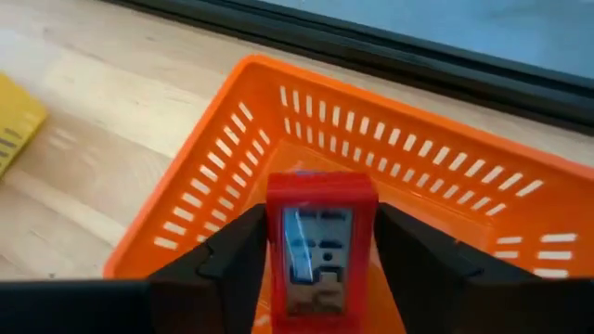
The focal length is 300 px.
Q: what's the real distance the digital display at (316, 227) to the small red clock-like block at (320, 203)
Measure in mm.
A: 8 mm
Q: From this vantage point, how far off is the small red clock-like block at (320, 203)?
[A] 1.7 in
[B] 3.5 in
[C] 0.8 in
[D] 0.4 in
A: B
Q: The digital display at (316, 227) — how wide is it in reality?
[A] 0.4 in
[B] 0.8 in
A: B
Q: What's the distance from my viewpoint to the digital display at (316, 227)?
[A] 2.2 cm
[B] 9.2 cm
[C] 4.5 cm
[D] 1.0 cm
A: B
